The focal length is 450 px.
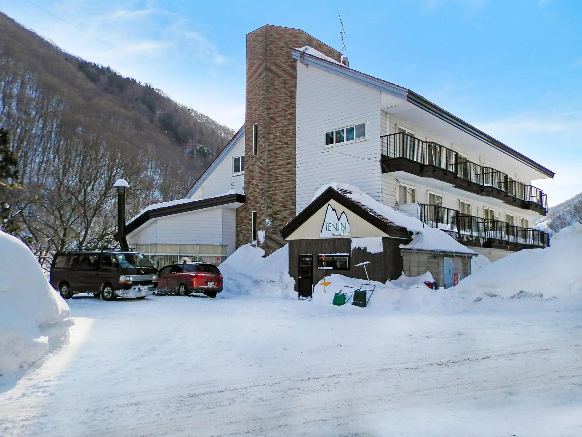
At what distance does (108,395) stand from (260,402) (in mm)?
2050

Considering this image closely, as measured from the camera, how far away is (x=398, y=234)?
57.6ft

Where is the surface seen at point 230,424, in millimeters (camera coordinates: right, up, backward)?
(-682, -2326, -5078)

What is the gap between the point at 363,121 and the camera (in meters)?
22.0

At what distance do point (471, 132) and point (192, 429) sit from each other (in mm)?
24146

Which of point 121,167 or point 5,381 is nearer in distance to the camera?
point 5,381

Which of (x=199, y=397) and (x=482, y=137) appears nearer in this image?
(x=199, y=397)

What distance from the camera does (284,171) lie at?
2522 cm

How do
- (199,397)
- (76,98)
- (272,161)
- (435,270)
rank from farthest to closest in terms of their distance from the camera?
(76,98)
(272,161)
(435,270)
(199,397)

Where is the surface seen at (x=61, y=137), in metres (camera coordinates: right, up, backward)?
(-24.89, 8.75, -48.56)

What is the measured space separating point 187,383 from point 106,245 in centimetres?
2816

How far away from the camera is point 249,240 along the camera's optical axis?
25297 millimetres

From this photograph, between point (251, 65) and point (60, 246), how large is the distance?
54.0 feet

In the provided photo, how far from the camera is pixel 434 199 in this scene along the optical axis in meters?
25.2

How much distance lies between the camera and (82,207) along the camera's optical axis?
31.8m

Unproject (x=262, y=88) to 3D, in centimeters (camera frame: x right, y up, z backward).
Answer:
(-161, 732, -2525)

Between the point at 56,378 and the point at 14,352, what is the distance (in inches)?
30.1

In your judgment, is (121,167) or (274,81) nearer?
(274,81)

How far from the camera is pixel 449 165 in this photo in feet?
83.7

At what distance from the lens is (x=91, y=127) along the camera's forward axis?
5416 centimetres

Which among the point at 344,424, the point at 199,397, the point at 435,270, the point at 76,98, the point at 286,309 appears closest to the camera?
the point at 344,424

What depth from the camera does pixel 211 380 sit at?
670 centimetres

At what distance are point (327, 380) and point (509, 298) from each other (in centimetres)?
943
